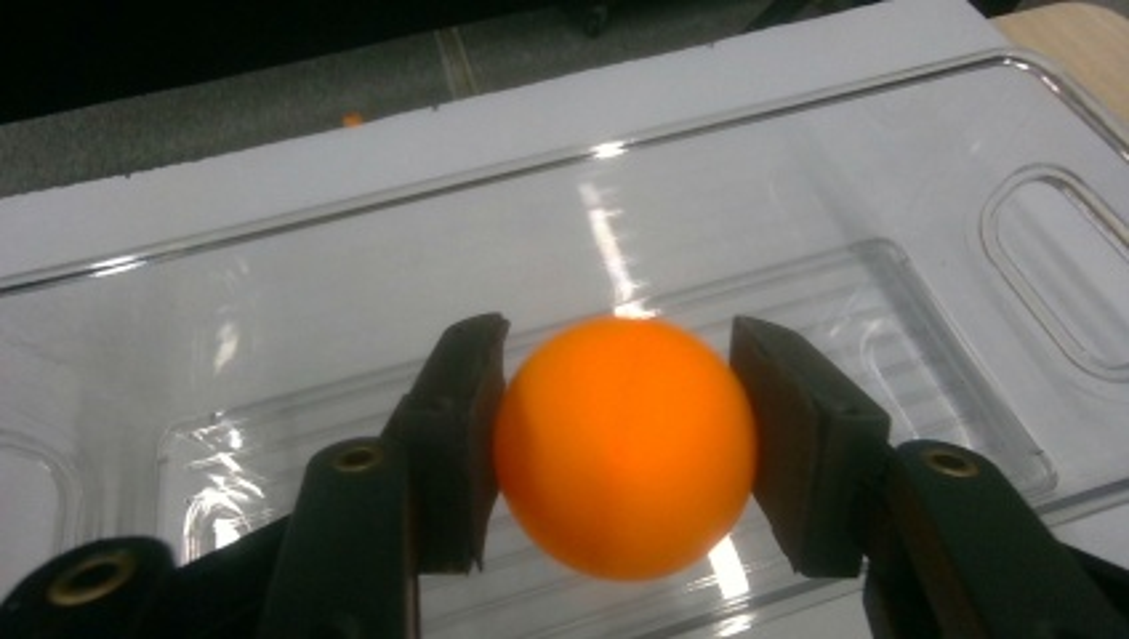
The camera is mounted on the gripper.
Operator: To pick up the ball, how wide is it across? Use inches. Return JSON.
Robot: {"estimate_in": 1.5}
